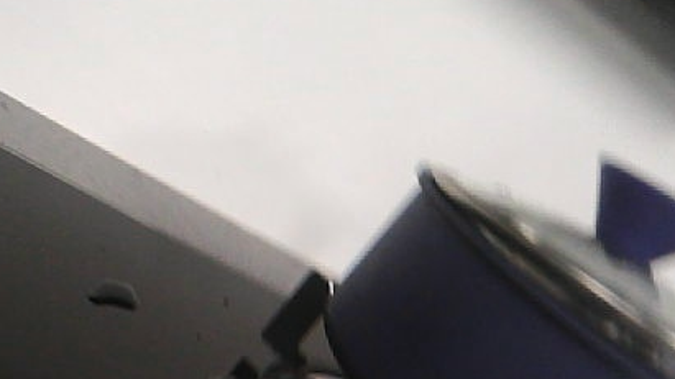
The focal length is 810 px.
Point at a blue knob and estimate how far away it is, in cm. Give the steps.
Position in the image: (639, 214)
Edge pixels: (624, 262), (668, 192)
Apparent span = √((668 − 624)² + (262 − 192)²) = 83 px
Physical span ≈ 3.3 cm
Depth = focal length × physical span / apparent span = 810 × 3.3 / 83 = 32.2 cm
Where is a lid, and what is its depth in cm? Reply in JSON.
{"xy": [590, 281], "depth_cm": 28.7}
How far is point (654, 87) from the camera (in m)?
0.617
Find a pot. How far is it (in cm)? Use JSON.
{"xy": [493, 371], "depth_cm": 30.1}
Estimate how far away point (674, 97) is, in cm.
62.3
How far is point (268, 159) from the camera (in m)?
0.600
